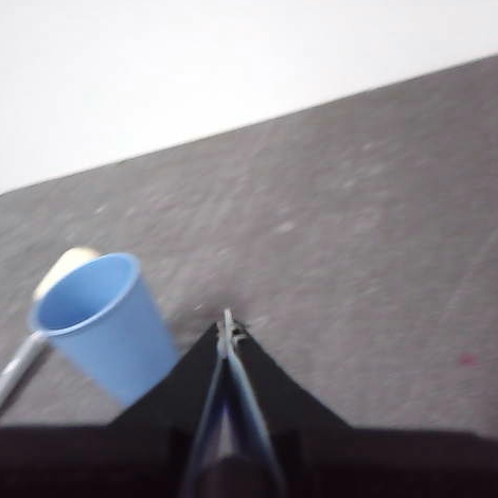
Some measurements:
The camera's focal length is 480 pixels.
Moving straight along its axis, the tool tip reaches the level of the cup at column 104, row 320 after 6 in.
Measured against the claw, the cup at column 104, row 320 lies left.
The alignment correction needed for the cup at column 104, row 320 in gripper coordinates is 3 in to the left and 3 in down.
